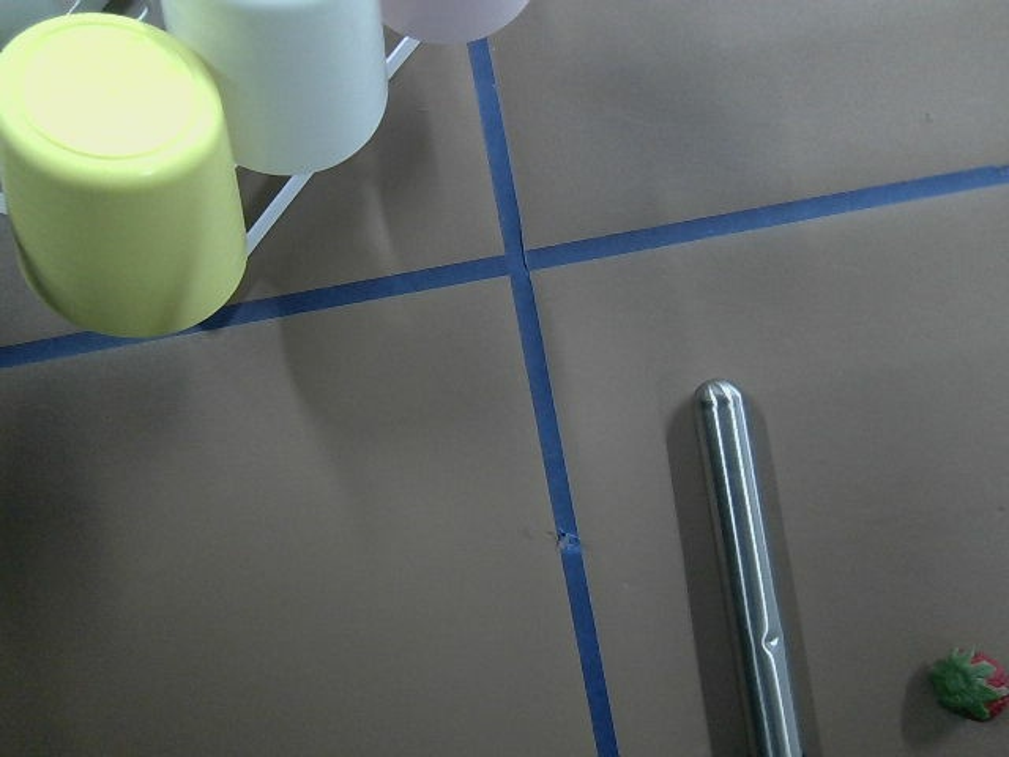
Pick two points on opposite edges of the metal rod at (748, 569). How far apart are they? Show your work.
Real size ≈ 1.9 cm
Opposite edges: (728, 573), (770, 566)
Size in pixels = √((770 − 728)² + (573 − 566)²) = 43 px
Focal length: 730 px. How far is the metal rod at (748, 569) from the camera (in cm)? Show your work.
Depth = focal length × real size ÷ size in pixels = 730 × 1.9 ÷ 43 = 32.3 cm
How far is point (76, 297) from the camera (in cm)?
23.1
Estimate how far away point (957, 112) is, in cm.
34.7
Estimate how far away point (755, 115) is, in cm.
34.6
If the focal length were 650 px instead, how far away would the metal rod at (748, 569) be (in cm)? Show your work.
Depth = focal length × real size ÷ size in pixels = 650 × 1.9 ÷ 43 = 28.7 cm
